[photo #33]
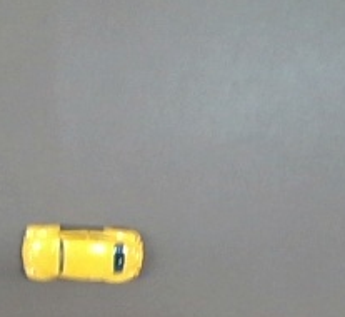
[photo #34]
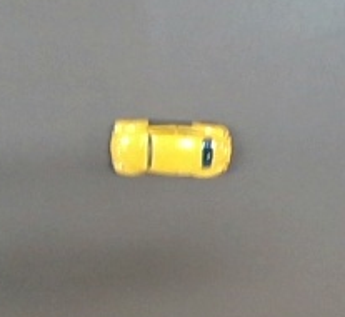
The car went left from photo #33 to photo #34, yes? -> no
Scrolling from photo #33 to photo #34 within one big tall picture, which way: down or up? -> down
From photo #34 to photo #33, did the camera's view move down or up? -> up
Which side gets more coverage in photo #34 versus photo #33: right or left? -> left
